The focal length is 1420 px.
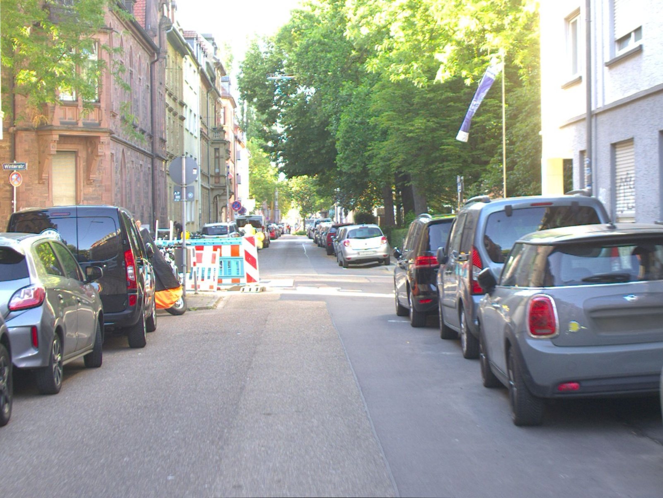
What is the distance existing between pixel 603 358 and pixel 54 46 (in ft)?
103

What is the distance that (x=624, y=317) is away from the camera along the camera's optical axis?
33.0ft

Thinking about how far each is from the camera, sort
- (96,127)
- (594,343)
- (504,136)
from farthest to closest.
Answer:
1. (504,136)
2. (96,127)
3. (594,343)

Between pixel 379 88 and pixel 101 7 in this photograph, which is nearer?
pixel 101 7

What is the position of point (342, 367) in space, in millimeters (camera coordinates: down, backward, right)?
(1229, -14815, 118)

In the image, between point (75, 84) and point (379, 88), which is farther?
point (379, 88)

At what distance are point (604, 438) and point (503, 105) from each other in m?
46.6

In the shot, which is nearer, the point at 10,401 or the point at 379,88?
the point at 10,401

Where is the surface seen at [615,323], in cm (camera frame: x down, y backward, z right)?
(52, -1006, 201)

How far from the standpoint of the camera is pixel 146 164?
58.2 m

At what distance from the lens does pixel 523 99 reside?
54.6m

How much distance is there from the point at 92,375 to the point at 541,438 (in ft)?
19.8

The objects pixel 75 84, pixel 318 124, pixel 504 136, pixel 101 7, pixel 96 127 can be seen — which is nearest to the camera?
pixel 101 7

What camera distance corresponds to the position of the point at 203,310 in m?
25.2

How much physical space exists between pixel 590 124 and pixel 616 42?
9.16 feet

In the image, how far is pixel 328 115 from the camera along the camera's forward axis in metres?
76.8

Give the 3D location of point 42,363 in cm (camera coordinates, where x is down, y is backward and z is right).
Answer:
(100, -1248, -255)

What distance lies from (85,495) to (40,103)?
40.3 metres

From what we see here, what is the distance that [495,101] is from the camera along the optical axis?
187 ft

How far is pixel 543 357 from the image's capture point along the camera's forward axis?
10.2m

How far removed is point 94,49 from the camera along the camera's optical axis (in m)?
42.7

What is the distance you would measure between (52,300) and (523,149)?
39.1 meters

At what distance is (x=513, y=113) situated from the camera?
5444cm
